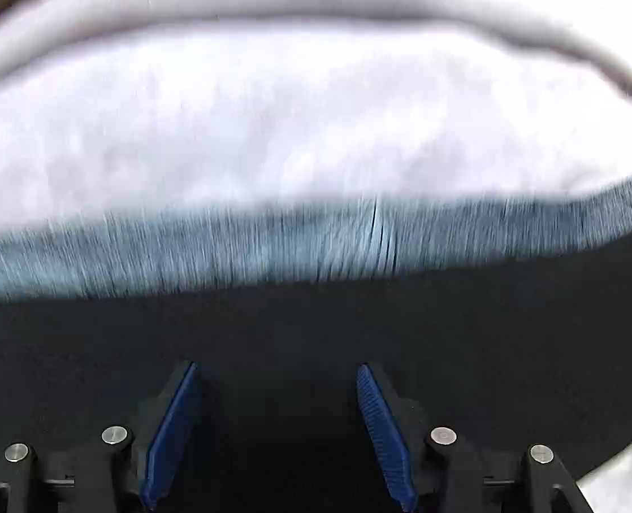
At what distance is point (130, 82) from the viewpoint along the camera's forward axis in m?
0.197

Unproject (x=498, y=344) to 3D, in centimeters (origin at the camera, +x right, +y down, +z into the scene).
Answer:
(10.2, 4.6, 17.0)

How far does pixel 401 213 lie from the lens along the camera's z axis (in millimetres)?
189

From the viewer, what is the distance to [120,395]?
13.7 centimetres

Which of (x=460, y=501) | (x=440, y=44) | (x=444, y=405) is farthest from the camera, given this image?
(x=440, y=44)

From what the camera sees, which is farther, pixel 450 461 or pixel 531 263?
pixel 531 263

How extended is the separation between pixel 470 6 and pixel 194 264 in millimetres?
349

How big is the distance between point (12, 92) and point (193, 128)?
0.199 metres

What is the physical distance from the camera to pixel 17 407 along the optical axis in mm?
123

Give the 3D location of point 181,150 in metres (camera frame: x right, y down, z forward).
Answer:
(-0.076, -0.062, 0.185)

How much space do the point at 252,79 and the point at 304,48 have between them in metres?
0.047

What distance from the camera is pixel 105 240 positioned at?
0.163m

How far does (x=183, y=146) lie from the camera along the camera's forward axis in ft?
0.610

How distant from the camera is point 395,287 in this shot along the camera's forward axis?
0.576 feet

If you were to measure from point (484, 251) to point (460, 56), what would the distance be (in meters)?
0.171

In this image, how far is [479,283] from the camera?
0.600 feet

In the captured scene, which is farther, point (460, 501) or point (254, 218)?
point (254, 218)

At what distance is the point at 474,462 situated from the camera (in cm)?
6.4

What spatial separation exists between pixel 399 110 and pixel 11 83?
13.11 inches

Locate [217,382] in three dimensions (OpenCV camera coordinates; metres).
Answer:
(-0.044, 0.057, 0.146)

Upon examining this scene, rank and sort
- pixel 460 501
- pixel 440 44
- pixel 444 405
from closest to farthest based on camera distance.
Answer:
1. pixel 460 501
2. pixel 444 405
3. pixel 440 44

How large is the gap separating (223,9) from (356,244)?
0.751ft

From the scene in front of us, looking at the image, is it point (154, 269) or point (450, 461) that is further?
point (154, 269)
